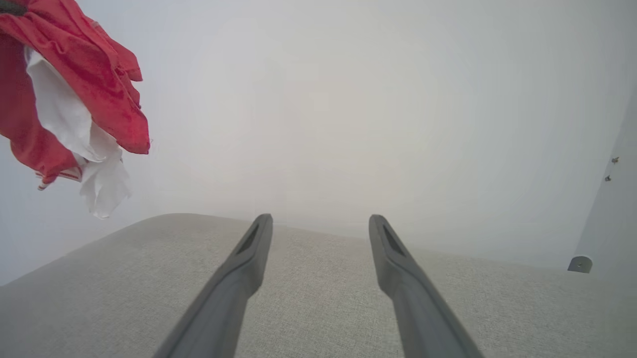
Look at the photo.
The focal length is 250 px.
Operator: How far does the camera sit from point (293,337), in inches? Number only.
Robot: 9.5
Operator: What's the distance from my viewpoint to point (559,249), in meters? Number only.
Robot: 0.463
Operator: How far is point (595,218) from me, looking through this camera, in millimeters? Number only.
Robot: 426
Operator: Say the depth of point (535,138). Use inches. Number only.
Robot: 16.8
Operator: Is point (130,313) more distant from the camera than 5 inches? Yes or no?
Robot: yes
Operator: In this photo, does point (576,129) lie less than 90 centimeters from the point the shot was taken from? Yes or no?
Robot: yes
